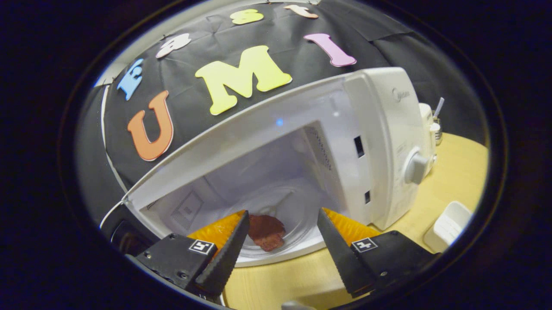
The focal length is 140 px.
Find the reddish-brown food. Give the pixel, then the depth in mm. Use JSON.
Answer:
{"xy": [266, 231], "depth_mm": 221}

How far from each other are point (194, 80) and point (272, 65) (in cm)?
34.8

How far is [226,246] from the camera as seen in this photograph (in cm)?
7.2

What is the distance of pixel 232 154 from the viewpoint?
0.092 metres

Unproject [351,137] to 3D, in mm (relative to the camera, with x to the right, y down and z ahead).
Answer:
(64, -21, 108)

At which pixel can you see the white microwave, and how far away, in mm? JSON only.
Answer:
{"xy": [379, 142], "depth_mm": 97}

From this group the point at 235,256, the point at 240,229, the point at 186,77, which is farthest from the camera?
the point at 186,77

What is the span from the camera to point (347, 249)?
0.199ft

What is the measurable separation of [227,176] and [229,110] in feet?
0.950

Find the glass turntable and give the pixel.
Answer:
(297, 247)

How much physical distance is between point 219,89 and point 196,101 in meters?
0.109

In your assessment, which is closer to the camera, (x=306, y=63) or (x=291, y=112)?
(x=291, y=112)

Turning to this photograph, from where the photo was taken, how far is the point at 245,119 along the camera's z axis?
8.5 cm

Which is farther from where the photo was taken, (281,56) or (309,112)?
(281,56)

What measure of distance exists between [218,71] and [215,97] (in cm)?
14.7

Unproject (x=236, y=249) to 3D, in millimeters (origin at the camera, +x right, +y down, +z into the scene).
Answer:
(-35, 85, 85)

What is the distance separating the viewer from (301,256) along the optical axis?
19.4 cm

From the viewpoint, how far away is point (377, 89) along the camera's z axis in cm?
7.2

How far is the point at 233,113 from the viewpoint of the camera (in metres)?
0.487

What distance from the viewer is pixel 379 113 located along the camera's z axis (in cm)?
8.2
